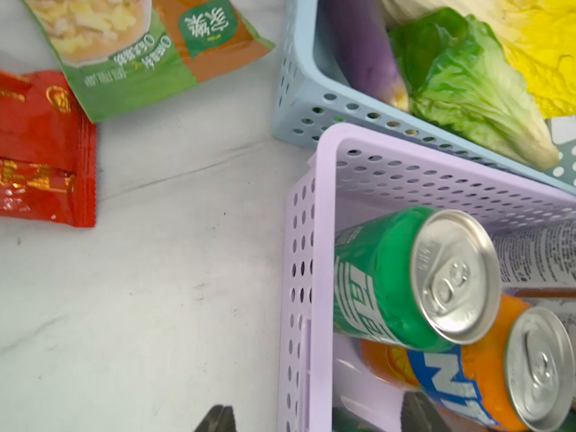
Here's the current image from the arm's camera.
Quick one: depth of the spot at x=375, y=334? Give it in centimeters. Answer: That's 14.8 centimeters.
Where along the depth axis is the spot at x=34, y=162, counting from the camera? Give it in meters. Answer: About 0.159 meters from the camera.
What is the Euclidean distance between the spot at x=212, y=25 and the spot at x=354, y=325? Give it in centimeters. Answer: Roughly 19.9 centimeters in a straight line.
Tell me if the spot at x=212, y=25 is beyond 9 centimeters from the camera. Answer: Yep
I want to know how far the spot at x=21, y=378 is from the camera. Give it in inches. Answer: 6.1 inches from the camera.
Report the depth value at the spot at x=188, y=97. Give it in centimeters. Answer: Roughly 21.5 centimeters from the viewpoint.
